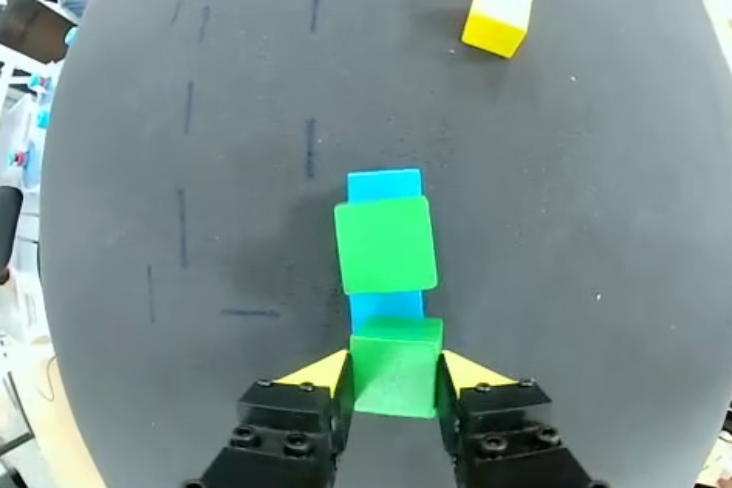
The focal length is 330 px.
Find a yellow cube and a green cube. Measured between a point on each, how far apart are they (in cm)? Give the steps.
Yellow cube: at (497, 22), depth ≈ 13.3 cm
Green cube: at (384, 236), depth ≈ 10.2 cm
Offset across the image ≈ 11.9 cm
Depth offset = 13.3 - 10.2 = 3.1 cm
Straight-line distance = √(offset across the image² + depth offset²) = √(11.9² + 3.1²) = 12.3 cm
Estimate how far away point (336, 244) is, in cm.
16.3
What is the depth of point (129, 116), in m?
0.165
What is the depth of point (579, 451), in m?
0.159
